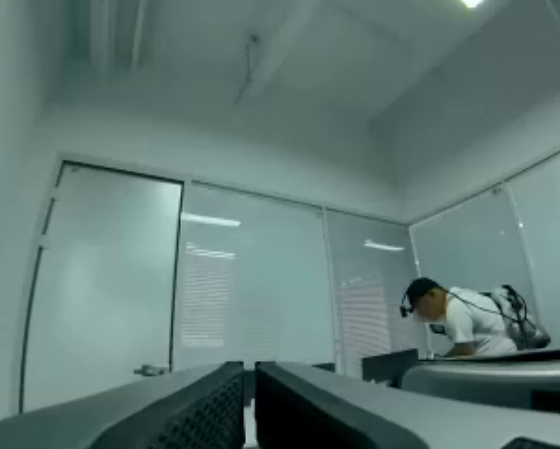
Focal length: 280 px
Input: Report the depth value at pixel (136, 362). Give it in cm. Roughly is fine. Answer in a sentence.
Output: The camera is separated from pixel (136, 362) by 146 centimeters.
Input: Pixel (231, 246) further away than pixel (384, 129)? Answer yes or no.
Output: No
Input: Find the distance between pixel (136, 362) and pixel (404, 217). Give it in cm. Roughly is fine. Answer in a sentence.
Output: Pixel (136, 362) and pixel (404, 217) are 304 centimeters apart.
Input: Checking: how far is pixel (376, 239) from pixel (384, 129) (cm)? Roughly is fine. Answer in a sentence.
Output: Pixel (384, 129) lies at a distance from pixel (376, 239) of about 165 centimeters.
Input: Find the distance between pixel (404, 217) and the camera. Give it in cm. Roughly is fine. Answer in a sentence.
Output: Looking through the camera, pixel (404, 217) is about 321 centimeters away.
